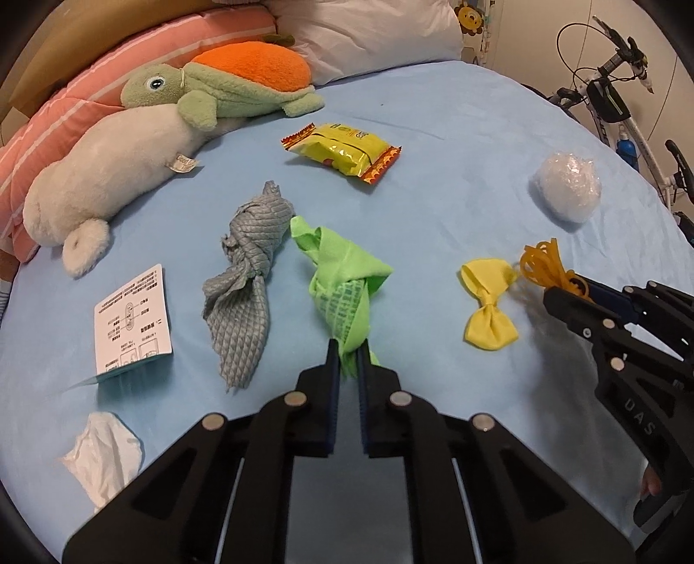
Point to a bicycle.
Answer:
[625, 108]

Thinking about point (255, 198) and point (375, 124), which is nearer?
point (255, 198)

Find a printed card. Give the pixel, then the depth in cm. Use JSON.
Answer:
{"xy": [132, 316], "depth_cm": 14.4}

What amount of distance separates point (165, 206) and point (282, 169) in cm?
12.2

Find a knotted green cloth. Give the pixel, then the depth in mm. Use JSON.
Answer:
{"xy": [342, 277], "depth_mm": 116}

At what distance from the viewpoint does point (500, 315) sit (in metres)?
0.14

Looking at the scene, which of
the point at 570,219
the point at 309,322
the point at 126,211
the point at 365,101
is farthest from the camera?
the point at 365,101

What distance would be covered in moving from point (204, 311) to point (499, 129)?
376mm

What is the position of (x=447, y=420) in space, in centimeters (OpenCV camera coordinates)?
(3.2, 4.5, 7.3)

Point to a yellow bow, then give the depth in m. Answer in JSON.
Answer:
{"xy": [487, 299], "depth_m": 0.149}

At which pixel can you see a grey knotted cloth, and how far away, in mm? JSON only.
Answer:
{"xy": [247, 277], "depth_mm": 142}

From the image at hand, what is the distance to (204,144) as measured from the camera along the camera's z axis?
258 millimetres

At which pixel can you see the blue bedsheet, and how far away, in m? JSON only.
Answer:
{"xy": [433, 208], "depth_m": 0.191}

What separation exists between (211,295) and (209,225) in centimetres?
9.0

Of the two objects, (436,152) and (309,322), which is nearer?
(309,322)

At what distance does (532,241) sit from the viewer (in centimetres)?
17.5

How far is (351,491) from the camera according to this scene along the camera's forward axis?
0.334 ft

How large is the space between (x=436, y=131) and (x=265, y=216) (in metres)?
0.22

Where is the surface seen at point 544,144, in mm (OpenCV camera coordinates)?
(271, -191, 257)

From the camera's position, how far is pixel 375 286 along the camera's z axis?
0.14m

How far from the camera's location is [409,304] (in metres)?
0.15

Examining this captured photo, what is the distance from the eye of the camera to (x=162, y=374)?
5.10 inches

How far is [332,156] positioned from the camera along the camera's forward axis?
7.78 inches
